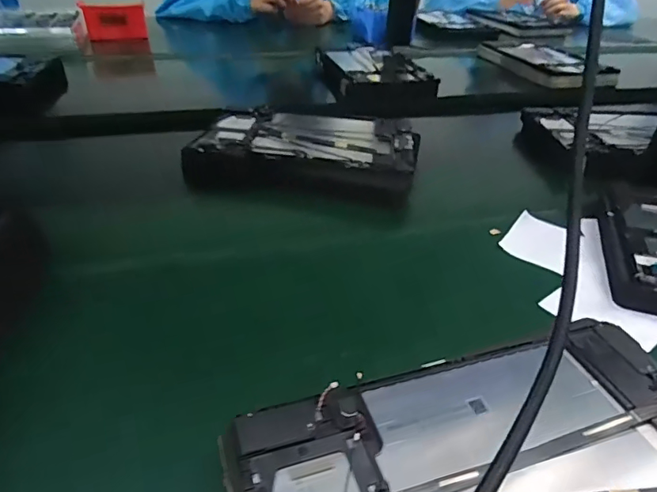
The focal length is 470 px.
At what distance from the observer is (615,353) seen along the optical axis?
27.3 cm

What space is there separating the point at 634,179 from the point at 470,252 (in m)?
0.16

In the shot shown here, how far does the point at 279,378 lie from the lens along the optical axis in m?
0.49

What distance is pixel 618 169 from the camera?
0.46m

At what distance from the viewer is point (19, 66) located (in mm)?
712

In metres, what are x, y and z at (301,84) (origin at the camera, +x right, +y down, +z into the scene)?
(-0.074, -0.452, 1.311)

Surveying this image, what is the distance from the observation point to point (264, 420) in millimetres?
226

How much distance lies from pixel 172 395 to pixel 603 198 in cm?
43.7

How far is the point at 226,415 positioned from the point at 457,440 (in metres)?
0.28

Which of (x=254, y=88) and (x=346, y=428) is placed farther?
(x=254, y=88)

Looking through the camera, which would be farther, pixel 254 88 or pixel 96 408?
pixel 254 88

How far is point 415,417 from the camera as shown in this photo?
23.7cm

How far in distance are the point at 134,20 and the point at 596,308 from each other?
97.5cm

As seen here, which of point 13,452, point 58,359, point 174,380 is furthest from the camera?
point 174,380

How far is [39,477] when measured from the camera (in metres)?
0.30

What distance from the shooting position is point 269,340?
49.8cm

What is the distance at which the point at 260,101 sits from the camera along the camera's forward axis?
4.323 ft

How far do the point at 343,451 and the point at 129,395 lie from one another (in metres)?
0.24

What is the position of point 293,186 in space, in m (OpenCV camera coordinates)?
(-0.038, -0.064, 0.506)

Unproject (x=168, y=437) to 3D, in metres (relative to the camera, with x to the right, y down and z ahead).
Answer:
(-0.138, 0.166, 0.407)

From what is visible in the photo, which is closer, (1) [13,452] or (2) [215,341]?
(1) [13,452]

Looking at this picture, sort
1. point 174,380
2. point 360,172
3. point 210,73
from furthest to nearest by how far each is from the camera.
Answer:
point 210,73 → point 360,172 → point 174,380

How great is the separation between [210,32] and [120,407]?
1049 millimetres
